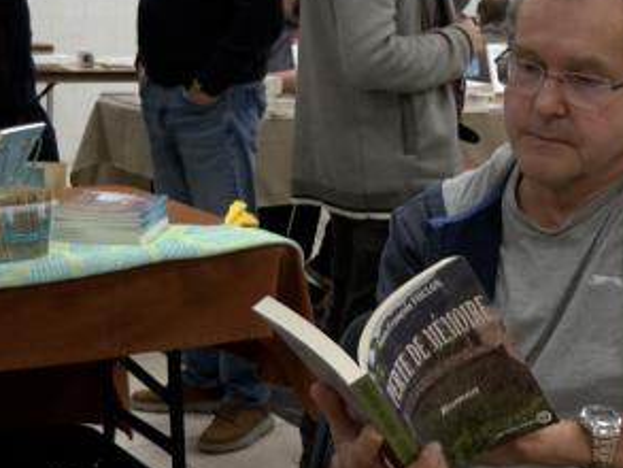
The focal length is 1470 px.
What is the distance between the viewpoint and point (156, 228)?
2.61 m

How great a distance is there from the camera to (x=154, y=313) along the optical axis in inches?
99.5

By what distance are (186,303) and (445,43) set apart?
939mm

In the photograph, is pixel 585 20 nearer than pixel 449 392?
No

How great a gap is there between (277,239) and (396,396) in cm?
127

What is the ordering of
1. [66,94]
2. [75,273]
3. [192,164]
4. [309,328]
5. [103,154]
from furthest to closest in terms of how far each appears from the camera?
[66,94]
[103,154]
[192,164]
[75,273]
[309,328]

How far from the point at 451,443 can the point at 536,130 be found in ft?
1.51

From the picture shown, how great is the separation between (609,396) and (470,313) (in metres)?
0.36

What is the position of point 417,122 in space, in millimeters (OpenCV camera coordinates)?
(232, -243, 3189)

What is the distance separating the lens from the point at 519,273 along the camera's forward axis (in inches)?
70.8

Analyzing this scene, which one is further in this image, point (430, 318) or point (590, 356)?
point (590, 356)

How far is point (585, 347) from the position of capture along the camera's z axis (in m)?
1.73

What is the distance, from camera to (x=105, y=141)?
16.8 ft

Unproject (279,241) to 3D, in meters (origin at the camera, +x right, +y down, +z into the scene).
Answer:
(-0.06, 0.01, 2.62)

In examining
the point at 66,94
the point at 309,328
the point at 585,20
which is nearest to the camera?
the point at 309,328

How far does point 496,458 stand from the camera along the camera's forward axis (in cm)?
152

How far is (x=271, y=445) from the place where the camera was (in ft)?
12.7

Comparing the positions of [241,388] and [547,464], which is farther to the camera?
[241,388]

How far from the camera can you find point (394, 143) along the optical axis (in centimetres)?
319

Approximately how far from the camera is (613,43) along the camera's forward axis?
1.72m

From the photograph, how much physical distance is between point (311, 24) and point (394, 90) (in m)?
0.25

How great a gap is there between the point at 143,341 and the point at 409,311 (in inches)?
47.3

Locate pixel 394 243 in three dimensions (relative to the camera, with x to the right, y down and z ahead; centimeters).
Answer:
(11, 1, 187)
